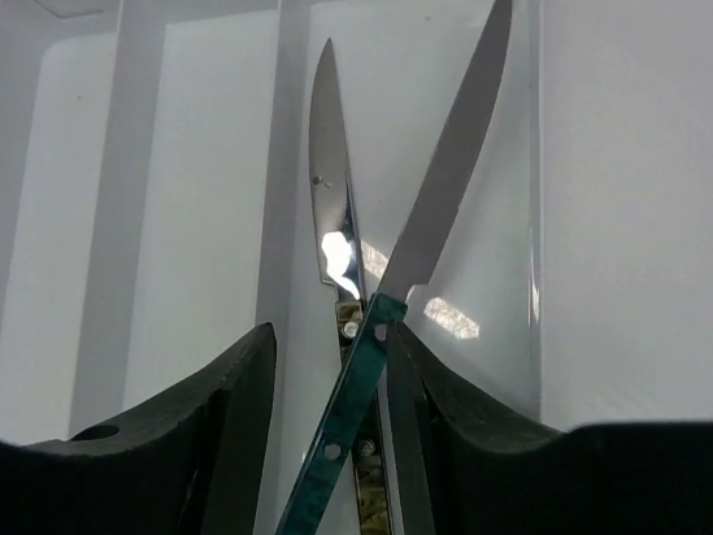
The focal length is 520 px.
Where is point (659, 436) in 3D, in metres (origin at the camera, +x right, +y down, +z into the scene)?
(0.020, 0.011, 0.034)

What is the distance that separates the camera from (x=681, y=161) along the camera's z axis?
193 millimetres

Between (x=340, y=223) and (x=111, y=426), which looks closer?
(x=111, y=426)

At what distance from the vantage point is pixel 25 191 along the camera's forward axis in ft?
0.89

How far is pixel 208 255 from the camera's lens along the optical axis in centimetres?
23.5

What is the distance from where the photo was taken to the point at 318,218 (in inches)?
8.65

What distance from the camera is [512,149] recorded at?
0.677 feet

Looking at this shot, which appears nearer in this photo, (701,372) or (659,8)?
(701,372)

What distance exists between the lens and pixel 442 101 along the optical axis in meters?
0.22

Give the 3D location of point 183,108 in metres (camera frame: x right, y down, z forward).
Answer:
(-0.086, -0.079, 0.252)

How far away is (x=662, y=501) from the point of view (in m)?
0.03

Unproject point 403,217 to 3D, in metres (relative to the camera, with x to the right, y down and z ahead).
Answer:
(0.019, -0.021, 0.214)

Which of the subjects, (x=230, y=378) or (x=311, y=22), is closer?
(x=230, y=378)

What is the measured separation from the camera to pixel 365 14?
0.772 feet

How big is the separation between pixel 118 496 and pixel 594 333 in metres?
0.18

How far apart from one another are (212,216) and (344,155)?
0.07 meters

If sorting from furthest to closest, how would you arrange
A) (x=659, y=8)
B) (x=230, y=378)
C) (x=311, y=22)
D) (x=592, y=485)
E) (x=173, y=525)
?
(x=311, y=22), (x=659, y=8), (x=230, y=378), (x=173, y=525), (x=592, y=485)

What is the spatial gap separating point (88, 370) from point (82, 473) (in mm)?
202

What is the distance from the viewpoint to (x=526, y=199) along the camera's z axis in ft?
0.67

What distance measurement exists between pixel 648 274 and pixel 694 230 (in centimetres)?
2.3

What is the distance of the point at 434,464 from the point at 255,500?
0.06 m

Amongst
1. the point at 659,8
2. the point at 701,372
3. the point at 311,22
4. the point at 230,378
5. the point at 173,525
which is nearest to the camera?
the point at 173,525

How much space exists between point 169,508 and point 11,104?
283 mm
